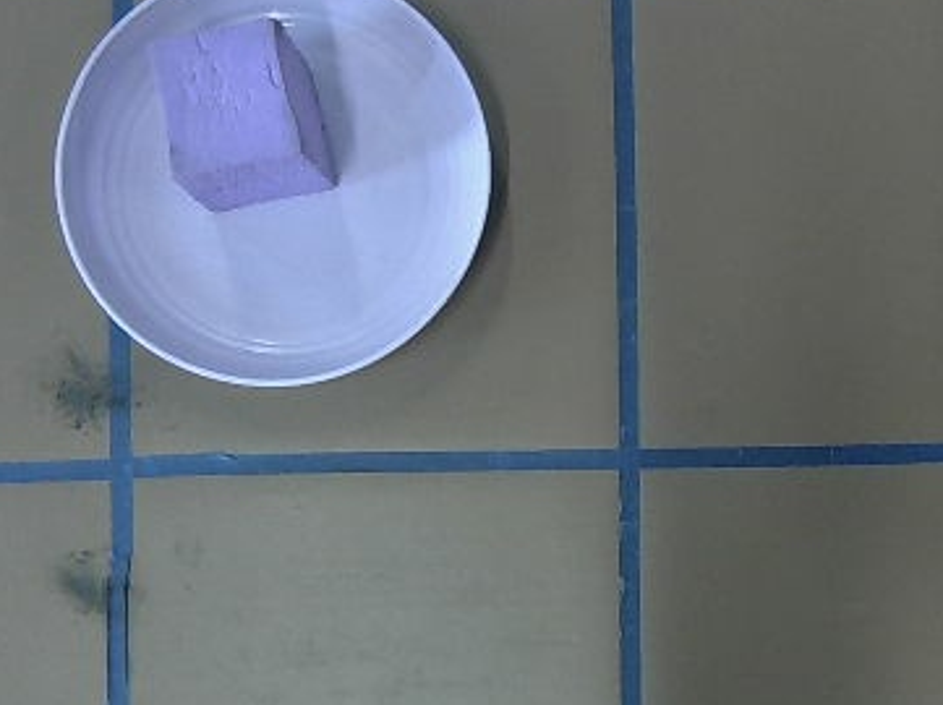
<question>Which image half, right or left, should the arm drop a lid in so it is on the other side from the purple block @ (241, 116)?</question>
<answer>right</answer>
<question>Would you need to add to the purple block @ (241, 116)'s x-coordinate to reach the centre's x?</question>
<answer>yes</answer>
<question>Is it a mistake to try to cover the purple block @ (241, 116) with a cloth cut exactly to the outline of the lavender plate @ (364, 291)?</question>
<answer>no</answer>
